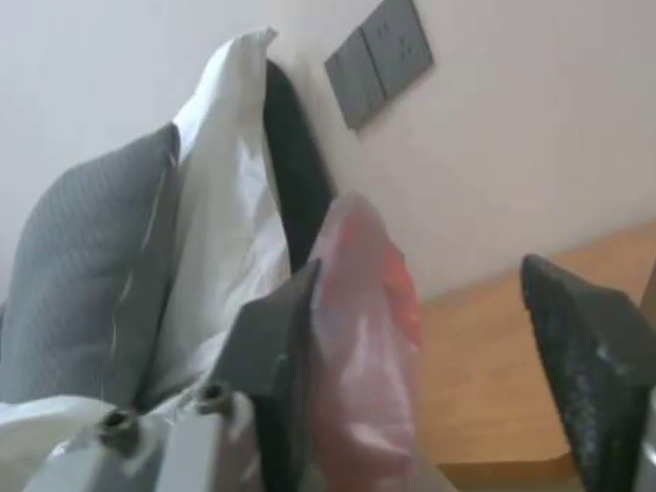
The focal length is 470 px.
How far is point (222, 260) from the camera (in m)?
0.723
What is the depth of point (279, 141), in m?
0.787
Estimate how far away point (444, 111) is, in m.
0.644
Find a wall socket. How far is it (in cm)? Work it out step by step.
Location: (372, 70)
Edges: (338, 101), (419, 20)
Span in the image = sqrt((419 - 338)**2 + (101 - 20)**2) = 115 px
Real span ~ 17.1 cm
Distance from the camera = focal length * real span / span in the image = 470 * 17.1 / 115 = 69.9 cm
